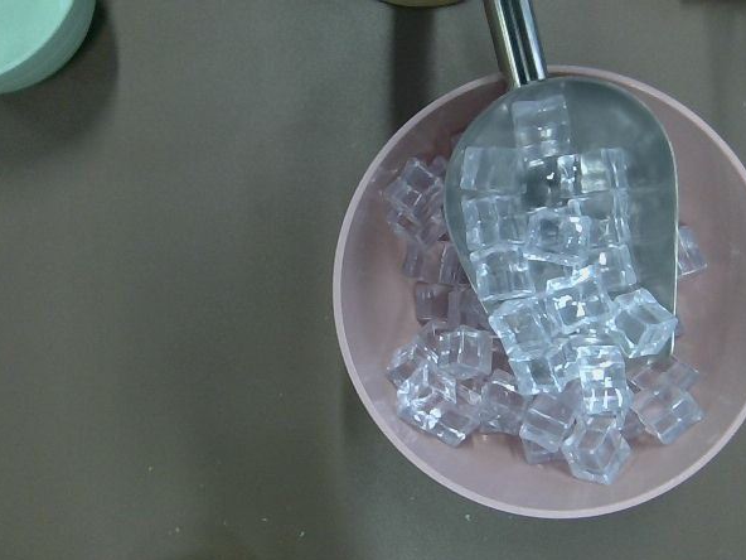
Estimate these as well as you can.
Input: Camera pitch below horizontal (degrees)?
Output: 86°
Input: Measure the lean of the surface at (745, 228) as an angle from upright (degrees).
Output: 10°
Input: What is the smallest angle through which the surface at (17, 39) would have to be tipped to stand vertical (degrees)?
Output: 88°
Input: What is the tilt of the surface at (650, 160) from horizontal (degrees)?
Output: 80°
